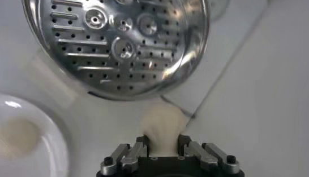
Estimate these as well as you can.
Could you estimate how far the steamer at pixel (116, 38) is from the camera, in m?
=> 0.357
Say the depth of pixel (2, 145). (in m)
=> 0.389
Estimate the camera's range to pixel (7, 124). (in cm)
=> 39.4
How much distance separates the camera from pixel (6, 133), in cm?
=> 39.3
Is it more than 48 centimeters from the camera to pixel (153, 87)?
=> No.
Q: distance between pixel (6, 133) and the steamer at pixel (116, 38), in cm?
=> 31.3
